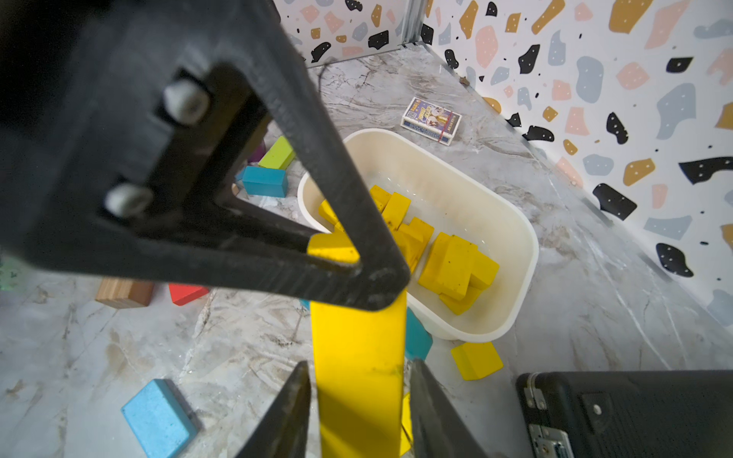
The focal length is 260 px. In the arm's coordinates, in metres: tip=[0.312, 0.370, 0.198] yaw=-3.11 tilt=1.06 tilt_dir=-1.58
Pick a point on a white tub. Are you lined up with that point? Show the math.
White tub: pixel (454, 204)
Going straight down, the gripper lands at: (362, 374)
Gap right in the picture ~ 0.129 m
Gap up in the picture ~ 0.198 m
Picture right, in the arm's axes = (cos(yaw), sin(yaw)) = (cos(-3.11), sin(-3.11)) = (-1.000, -0.032)
Picture up, in the arm's axes = (-sin(yaw), cos(yaw)) = (0.032, -1.000)
Move = gap right * picture right + gap up * picture up = 0.129 * (-1.000, -0.032) + 0.198 * (0.032, -1.000) = (-0.123, -0.202) m
Target = tip + move = (0.312, 0.370) + (-0.123, -0.202) = (0.189, 0.168) m
Distance to move = sqrt((-0.123)**2 + (-0.202)**2) = 0.237 m
Lined up (within 0.02 m)? 0.237 >= 0.02, so no
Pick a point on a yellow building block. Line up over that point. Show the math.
Yellow building block: pixel (477, 358)
Going straight down, the gripper lands at: (362, 374)
Gap right in the picture ~ 0.120 m
Gap up in the picture ~ 0.030 m
Picture right, in the arm's axes = (cos(yaw), sin(yaw)) = (cos(-3.11), sin(-3.11)) = (-1.000, -0.032)
Picture up, in the arm's axes = (-sin(yaw), cos(yaw)) = (0.032, -1.000)
Move = gap right * picture right + gap up * picture up = 0.120 * (-1.000, -0.032) + 0.030 * (0.032, -1.000) = (-0.119, -0.034) m
Target = tip + move = (0.312, 0.370) + (-0.119, -0.034) = (0.193, 0.336) m
Distance to move = sqrt((-0.119)**2 + (-0.034)**2) = 0.124 m
Lined up before the move (within 0.02 m)? 0.124 >= 0.02, so no
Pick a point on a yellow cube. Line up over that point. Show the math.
Yellow cube: pixel (485, 271)
Going straight down, the gripper lands at: (362, 374)
Gap right in the picture ~ 0.146 m
Gap up in the picture ~ 0.110 m
Picture right, in the arm's axes = (cos(yaw), sin(yaw)) = (cos(-3.11), sin(-3.11)) = (-1.000, -0.032)
Picture up, in the arm's axes = (-sin(yaw), cos(yaw)) = (0.032, -1.000)
Move = gap right * picture right + gap up * picture up = 0.146 * (-1.000, -0.032) + 0.110 * (0.032, -1.000) = (-0.142, -0.115) m
Target = tip + move = (0.312, 0.370) + (-0.142, -0.115) = (0.170, 0.255) m
Distance to move = sqrt((-0.142)**2 + (-0.115)**2) = 0.183 m
Lined up before the move (within 0.02 m)? 0.183 >= 0.02, so no
